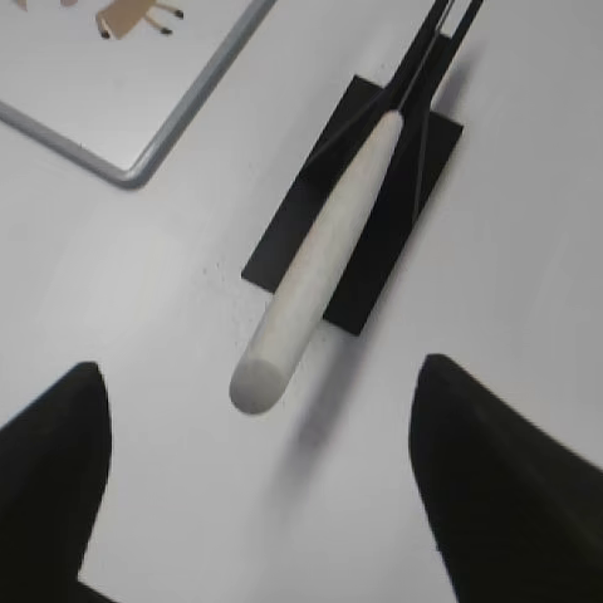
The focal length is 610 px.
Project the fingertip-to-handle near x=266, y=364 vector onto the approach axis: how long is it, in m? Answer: 0.078 metres
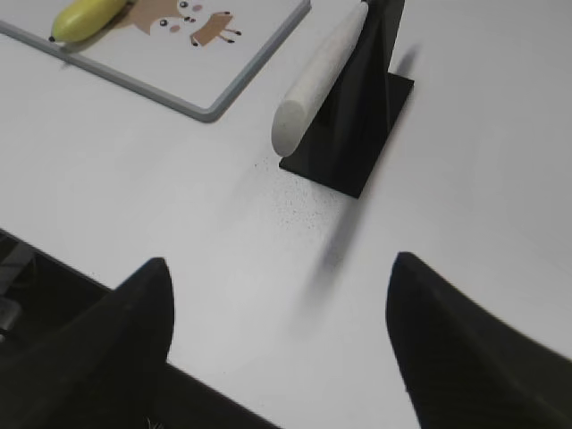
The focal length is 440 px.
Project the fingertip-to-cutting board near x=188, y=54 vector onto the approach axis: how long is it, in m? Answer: 0.400 metres
